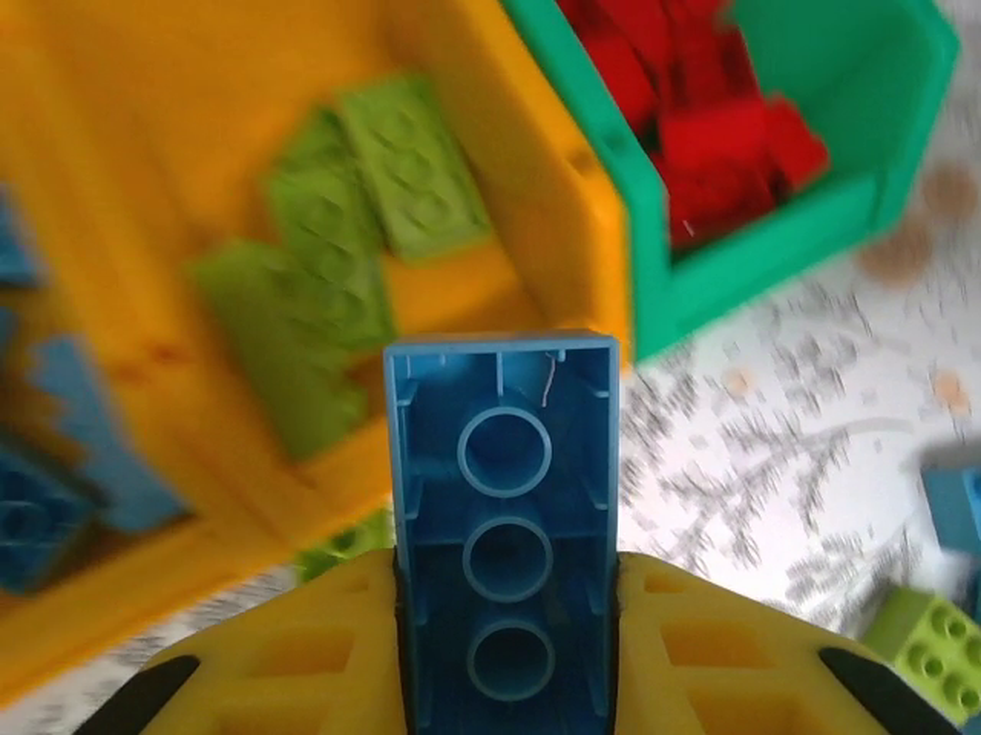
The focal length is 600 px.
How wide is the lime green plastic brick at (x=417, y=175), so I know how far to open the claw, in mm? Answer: 35
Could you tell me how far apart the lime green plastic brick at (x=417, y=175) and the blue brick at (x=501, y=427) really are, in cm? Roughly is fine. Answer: 14
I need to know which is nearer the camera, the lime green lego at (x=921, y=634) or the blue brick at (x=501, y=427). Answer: blue brick
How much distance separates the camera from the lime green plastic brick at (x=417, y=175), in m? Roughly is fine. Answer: 0.21
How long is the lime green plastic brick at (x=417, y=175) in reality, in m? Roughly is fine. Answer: 0.06
